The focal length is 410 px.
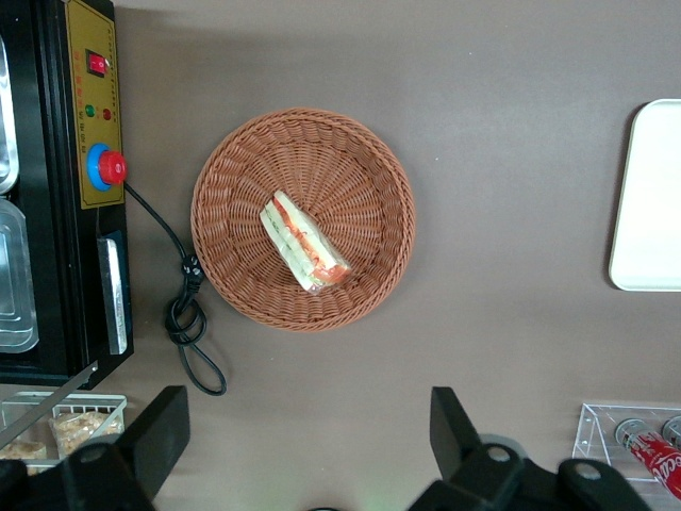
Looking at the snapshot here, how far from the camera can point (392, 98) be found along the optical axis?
556 mm

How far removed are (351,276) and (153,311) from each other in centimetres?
30.7

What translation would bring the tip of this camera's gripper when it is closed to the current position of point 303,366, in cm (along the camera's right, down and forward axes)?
(-5.0, 11.3, 48.1)

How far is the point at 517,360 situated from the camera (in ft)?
2.091

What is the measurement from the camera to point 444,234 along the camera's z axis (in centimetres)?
59.6

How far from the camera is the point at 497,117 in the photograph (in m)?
0.560

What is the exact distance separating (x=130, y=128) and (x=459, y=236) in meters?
0.486

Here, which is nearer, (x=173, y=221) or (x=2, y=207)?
(x=2, y=207)

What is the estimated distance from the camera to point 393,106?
1.831 ft

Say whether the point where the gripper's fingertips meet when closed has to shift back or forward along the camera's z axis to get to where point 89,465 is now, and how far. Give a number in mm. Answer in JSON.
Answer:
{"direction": "back", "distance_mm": 64}

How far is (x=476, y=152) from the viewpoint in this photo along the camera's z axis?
57.0 cm

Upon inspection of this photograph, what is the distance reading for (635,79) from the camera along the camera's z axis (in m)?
0.548

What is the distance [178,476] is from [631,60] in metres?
0.923

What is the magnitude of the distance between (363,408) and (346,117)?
1.443 ft

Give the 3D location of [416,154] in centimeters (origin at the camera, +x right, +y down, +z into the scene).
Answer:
(10.1, -14.7, 57.1)

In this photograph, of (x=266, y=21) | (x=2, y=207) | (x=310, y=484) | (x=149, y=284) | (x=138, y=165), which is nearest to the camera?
(x=2, y=207)

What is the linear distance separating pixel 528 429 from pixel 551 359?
125 mm

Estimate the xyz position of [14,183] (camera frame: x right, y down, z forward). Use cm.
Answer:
(-36.6, -8.6, 45.6)

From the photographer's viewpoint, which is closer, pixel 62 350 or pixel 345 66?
pixel 62 350

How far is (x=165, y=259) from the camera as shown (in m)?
0.607

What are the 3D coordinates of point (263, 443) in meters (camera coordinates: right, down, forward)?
(-0.131, 0.300, 0.675)

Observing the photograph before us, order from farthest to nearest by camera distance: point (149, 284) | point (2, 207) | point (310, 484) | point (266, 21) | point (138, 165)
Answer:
point (310, 484) → point (149, 284) → point (138, 165) → point (266, 21) → point (2, 207)

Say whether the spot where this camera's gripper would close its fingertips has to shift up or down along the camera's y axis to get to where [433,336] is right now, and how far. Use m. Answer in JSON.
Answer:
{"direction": "down", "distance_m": 0.064}

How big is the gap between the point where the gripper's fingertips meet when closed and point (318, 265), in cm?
31.9

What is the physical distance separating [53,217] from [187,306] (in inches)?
8.47

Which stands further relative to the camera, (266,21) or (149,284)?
(149,284)

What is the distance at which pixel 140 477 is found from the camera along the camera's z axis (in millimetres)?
114
